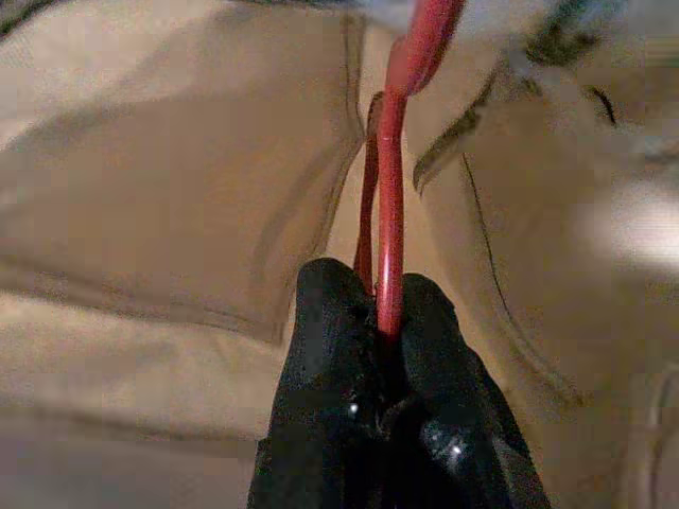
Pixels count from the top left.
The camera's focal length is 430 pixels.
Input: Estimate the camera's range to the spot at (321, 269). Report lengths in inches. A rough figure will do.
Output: It's about 3 inches away.
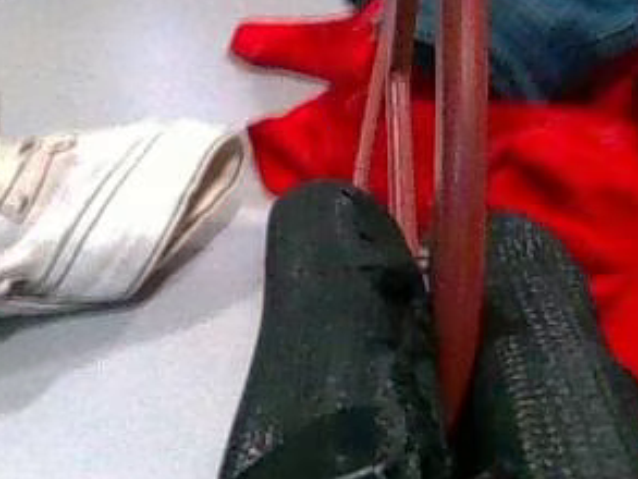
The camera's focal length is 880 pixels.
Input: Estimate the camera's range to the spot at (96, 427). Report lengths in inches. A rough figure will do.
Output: It's about 12 inches away.
